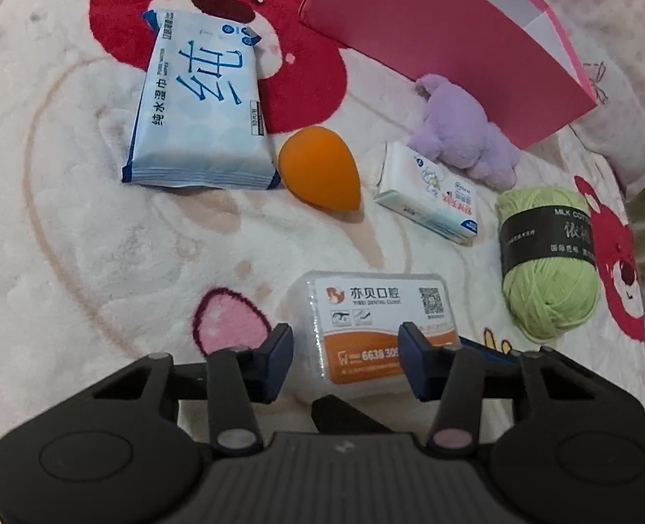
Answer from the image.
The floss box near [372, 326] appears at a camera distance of 15.8 centimeters.
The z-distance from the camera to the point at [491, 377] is 9.0 centimeters.
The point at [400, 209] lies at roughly 23.1 centimeters from the camera.
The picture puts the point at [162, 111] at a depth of 15.7 centimeters.
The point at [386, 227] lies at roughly 22.6 centimeters from the camera.
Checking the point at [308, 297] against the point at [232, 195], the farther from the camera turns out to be the point at [232, 195].
